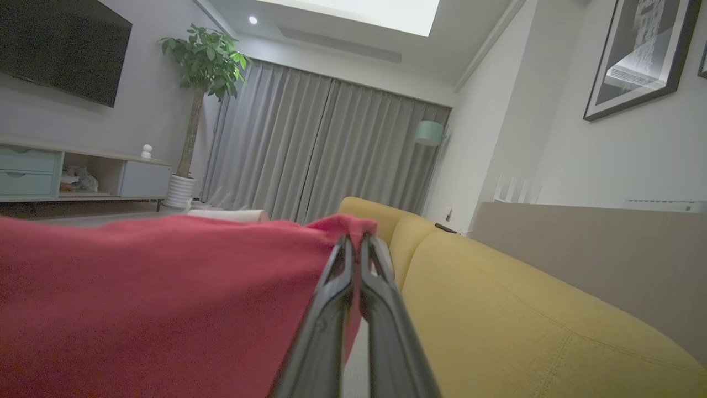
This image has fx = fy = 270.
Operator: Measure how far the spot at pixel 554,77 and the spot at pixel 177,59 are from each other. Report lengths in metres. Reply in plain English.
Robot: About 3.22 meters.
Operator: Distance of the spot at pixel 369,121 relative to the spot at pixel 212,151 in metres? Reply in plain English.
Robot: I get 2.15 meters.
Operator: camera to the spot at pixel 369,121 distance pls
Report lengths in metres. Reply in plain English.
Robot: Roughly 3.47 meters from the viewpoint.
